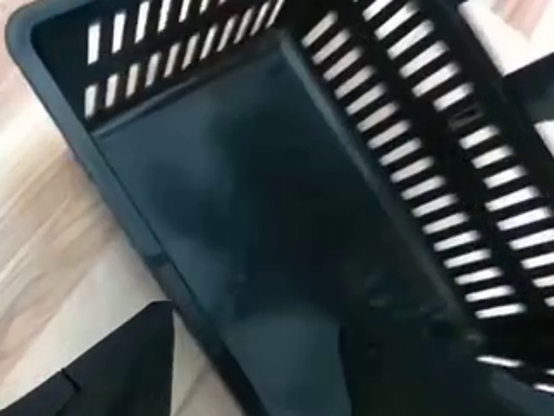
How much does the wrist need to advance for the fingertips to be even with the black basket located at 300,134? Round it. 0.09 m.
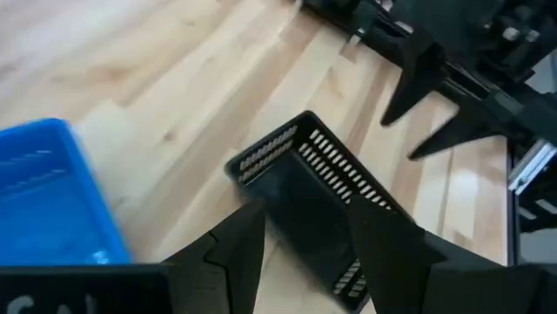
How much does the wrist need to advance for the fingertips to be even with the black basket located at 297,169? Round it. 0.19 m.
